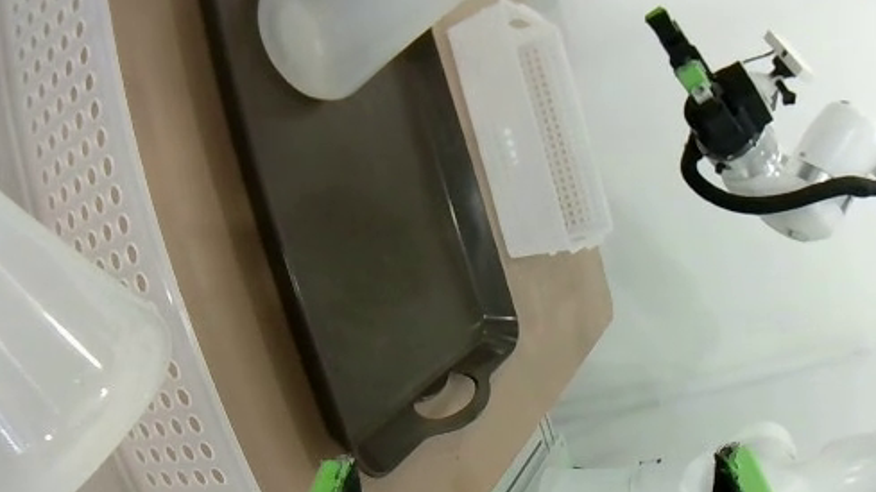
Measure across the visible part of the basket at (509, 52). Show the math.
True size ≈ 27.9 cm
Edges: (496, 4), (563, 251)
Size in the image = √((563 - 496)² + (251 - 4)²) = 256 px
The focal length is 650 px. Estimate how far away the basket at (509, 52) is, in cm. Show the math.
Distance from the camera = focal length · true size / size in the image = 650 · 27.9 / 256 = 70.8 cm
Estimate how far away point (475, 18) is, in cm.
66.5
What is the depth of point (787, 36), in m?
1.45
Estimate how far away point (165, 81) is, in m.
0.32
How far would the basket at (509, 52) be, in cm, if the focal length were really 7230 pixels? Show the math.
Distance from the camera = focal length · true size / size in the image = 7230 · 27.9 / 256 = 788.0 cm
